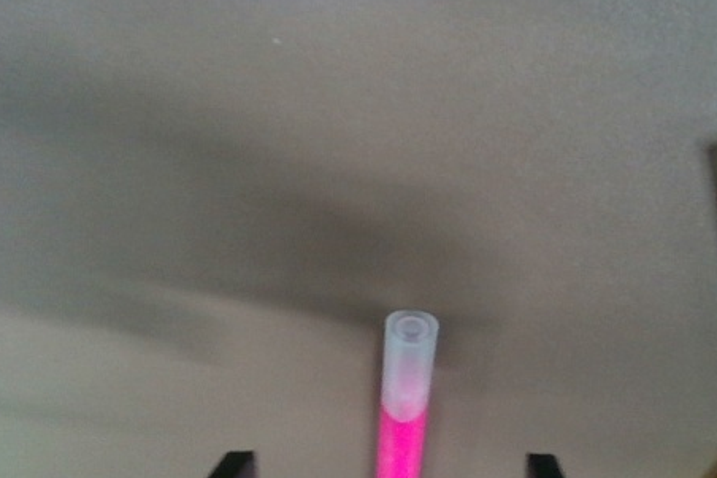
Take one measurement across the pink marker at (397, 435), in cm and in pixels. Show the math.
Actual size ≈ 1.6 cm
Opposite edges: (378, 433), (426, 439)
Size in pixels = √((426 − 378)² + (439 − 433)²) = 48 px
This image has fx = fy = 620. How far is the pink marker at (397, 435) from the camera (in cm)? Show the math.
Depth = focal length × actual size / size in pixels = 620 × 1.6 / 48 = 20.7 cm
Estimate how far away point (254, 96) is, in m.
0.142
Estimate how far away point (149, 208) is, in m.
0.163
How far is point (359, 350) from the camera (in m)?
0.194
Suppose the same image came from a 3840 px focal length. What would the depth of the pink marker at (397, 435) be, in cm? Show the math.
Depth = focal length × actual size / size in pixels = 3840 × 1.6 / 48 = 128.0 cm
